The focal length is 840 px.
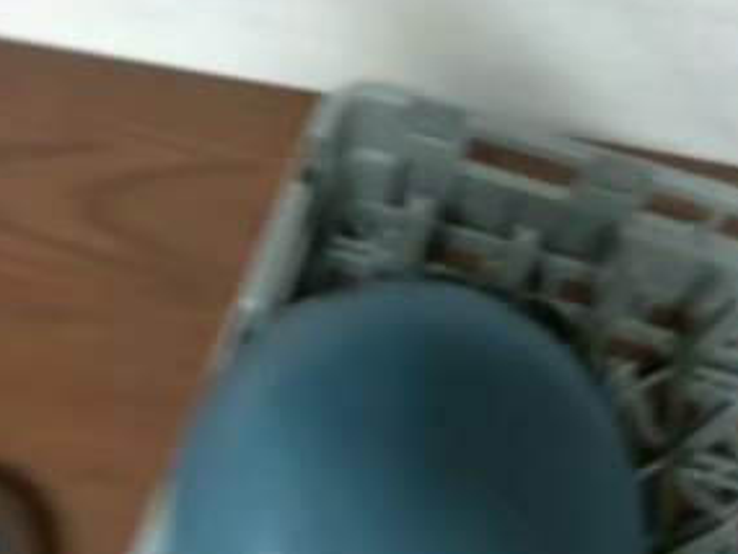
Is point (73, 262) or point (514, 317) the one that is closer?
point (514, 317)

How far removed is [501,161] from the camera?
45.3 cm

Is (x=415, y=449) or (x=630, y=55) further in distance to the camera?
(x=630, y=55)

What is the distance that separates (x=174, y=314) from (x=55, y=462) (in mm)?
93

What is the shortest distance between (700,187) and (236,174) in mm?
261

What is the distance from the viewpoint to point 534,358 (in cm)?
33.6

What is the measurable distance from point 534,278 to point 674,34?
15.7 cm

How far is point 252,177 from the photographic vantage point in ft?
1.65

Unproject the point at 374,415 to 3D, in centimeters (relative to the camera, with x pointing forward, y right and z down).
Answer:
(30.0, 0.3, 4.9)

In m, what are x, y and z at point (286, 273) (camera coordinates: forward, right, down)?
(0.392, -0.037, -0.002)

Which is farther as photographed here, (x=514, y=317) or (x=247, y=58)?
(x=247, y=58)

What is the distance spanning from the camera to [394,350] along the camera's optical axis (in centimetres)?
31.5

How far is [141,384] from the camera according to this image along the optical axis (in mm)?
435

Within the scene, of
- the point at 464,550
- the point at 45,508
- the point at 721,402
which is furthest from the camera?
the point at 721,402

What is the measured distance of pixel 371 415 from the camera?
0.986 feet

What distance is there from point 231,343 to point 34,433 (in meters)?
0.14

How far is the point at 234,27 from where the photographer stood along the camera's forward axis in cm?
50.4

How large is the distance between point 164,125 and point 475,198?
19.5 cm

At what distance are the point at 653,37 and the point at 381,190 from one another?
176 mm

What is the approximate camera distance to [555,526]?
0.31m

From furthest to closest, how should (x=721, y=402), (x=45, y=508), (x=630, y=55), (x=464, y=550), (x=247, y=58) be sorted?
(x=247, y=58) > (x=630, y=55) > (x=721, y=402) > (x=45, y=508) > (x=464, y=550)

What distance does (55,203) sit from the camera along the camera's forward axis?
0.48 meters

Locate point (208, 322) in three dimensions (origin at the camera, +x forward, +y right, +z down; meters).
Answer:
(0.455, -0.084, 0.024)
